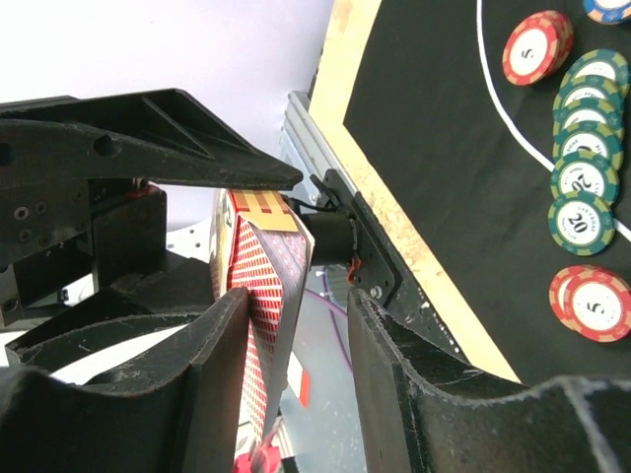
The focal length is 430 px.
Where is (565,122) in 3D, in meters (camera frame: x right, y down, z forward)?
(0.150, -0.068, 0.261)

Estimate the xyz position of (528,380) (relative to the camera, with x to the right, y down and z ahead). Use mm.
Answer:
(152, 103, 308)

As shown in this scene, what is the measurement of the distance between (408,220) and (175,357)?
36.8 centimetres

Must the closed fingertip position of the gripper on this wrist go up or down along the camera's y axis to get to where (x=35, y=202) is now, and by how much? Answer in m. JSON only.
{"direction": "up", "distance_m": 0.042}

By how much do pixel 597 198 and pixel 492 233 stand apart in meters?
0.090

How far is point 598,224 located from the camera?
250 mm

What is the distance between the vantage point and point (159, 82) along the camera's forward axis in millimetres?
607

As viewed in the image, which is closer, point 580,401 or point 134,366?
point 580,401

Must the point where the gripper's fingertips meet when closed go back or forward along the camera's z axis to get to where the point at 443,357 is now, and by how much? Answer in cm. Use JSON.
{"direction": "back", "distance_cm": 6.0}

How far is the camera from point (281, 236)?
146mm

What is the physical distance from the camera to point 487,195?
0.333 metres

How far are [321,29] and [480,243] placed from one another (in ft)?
1.425

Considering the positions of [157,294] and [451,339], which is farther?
[451,339]

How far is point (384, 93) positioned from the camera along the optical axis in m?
0.455

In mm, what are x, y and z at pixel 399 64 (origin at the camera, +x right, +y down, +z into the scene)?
(83, -169, 426)

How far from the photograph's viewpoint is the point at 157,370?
7.5 centimetres

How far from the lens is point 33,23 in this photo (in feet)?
1.668

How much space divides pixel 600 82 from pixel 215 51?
1.645 feet

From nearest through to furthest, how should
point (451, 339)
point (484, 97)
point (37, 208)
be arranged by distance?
point (37, 208)
point (484, 97)
point (451, 339)

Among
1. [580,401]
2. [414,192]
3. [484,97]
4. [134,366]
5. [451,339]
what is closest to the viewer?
[580,401]

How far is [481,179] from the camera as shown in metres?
0.338

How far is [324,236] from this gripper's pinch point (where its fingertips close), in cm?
33.8

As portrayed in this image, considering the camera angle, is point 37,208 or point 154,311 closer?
point 37,208

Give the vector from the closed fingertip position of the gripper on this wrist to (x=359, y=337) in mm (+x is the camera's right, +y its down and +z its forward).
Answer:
(19, -1, -31)

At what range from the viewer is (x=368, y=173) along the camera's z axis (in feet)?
1.617

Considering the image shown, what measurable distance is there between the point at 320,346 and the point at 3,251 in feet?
1.664

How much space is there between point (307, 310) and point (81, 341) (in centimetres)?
49.0
